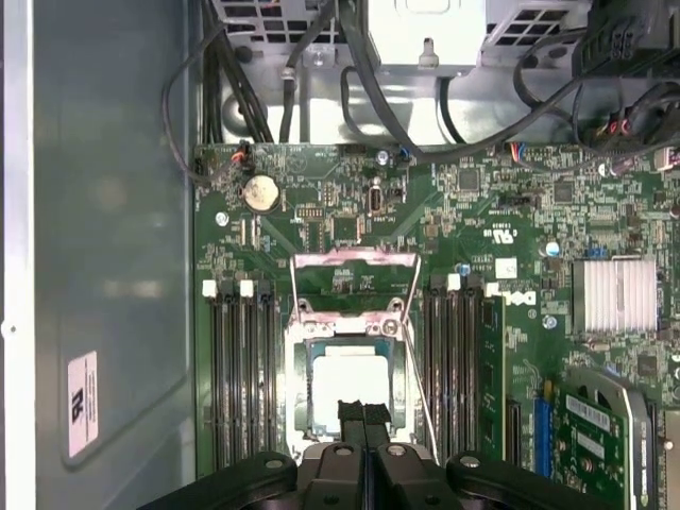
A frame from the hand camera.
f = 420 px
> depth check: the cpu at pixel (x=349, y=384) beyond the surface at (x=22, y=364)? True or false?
true
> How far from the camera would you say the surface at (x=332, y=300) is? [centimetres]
25 centimeters
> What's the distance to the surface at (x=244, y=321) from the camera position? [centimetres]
25 centimeters
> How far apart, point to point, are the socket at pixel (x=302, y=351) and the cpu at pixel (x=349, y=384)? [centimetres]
3 centimeters
